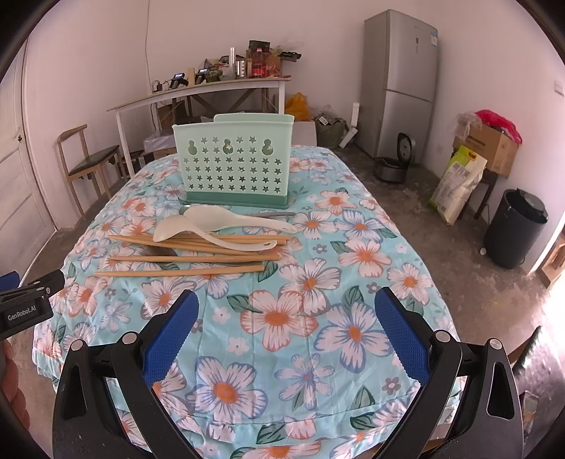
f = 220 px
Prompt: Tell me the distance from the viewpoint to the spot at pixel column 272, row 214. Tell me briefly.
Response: I'd estimate 0.313 meters.

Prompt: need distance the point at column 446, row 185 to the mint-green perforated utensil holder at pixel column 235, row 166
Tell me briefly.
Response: Around 1.415 meters, point to point.

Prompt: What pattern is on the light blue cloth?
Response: It has a pattern of large flowers and leaves.

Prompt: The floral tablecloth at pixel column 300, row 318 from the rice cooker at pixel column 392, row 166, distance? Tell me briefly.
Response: I'd say 1.615 meters.

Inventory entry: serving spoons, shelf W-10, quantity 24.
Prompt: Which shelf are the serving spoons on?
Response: The serving spoons are on shelf W-10.

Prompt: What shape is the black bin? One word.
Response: Cylindrical

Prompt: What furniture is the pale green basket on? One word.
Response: Table

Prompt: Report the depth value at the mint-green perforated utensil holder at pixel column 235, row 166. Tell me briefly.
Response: It's roughly 0.305 meters from the lens.

